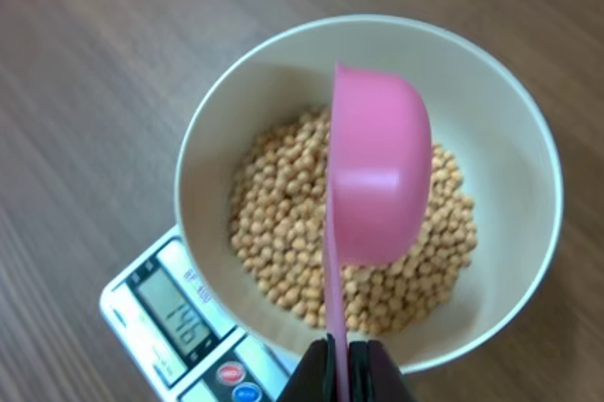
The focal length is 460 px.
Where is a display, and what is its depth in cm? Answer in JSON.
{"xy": [176, 314], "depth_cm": 26.0}
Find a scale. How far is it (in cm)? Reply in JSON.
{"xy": [217, 374], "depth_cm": 24.8}
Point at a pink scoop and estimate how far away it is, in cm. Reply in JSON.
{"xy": [379, 140], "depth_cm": 13.5}
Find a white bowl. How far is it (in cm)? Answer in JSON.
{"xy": [487, 119], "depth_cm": 23.3}
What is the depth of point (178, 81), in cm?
33.8
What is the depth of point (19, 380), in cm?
26.3
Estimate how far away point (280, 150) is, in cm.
24.6
